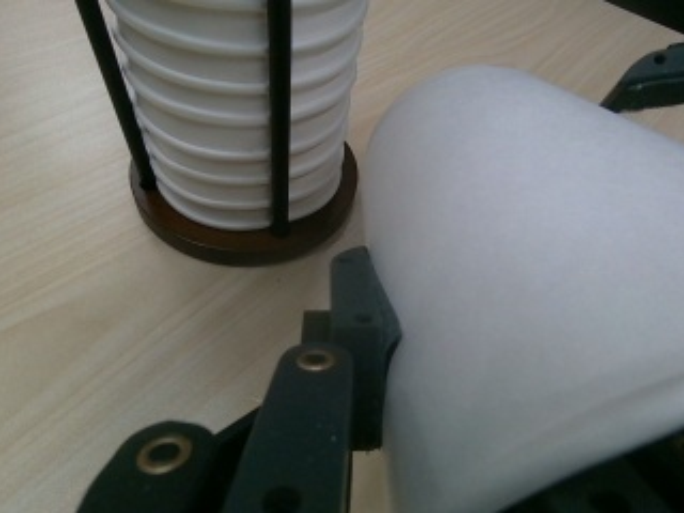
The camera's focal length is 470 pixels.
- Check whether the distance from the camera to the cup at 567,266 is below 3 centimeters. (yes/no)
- No
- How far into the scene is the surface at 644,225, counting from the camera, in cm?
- 6.1 centimeters
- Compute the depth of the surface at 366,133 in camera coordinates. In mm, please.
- 266 millimeters
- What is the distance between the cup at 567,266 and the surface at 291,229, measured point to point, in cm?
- 14.7 centimeters
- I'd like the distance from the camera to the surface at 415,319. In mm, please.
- 81 millimeters
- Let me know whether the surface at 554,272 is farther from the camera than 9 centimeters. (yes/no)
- No
